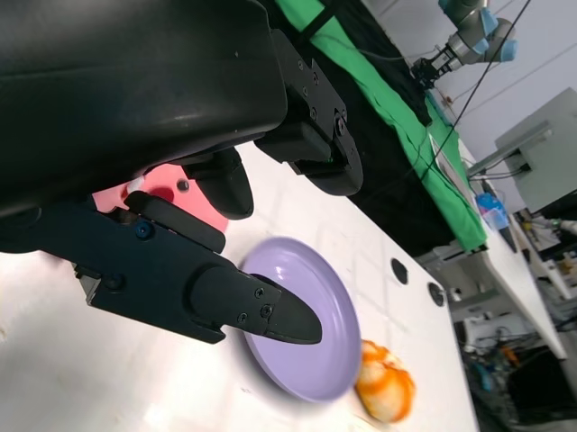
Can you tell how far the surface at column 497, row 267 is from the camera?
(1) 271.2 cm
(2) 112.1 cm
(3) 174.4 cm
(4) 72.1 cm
2
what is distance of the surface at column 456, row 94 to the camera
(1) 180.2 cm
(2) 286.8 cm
1
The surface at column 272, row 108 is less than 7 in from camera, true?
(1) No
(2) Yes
2
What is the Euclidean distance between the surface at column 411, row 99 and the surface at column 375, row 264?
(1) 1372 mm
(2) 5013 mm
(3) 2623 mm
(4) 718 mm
4
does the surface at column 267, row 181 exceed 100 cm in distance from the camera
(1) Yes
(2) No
2
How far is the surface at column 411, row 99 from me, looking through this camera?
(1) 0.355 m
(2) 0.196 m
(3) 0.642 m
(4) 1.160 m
4
